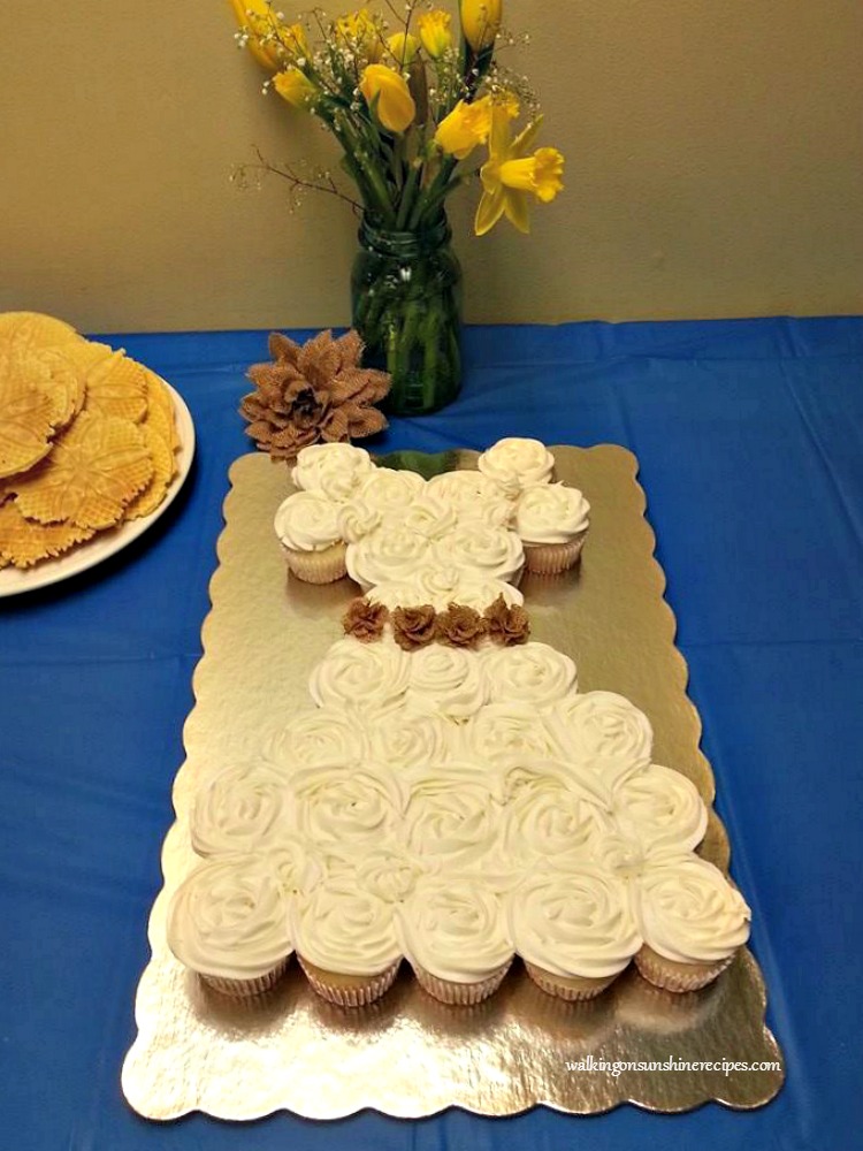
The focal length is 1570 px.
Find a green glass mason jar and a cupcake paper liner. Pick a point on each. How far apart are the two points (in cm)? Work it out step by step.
Green glass mason jar: at (409, 312), depth: about 146.2 cm
Cupcake paper liner: at (350, 989), depth: about 109.2 cm
Gap across the image: about 53.3 cm
Depth gap = 146.2 - 109.2 = 37.0 cm
Distance = sqrt(gap across the image^2 + depth gap^2) = sqrt(53.3^2 + 37.0^2) = 64.9 cm
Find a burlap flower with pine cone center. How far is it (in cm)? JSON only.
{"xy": [313, 395], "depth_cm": 148.2}
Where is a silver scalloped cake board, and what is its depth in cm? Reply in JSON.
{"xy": [407, 1020], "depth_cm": 110.3}
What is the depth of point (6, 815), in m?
1.229
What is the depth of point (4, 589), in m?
1.340
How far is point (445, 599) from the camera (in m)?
1.304
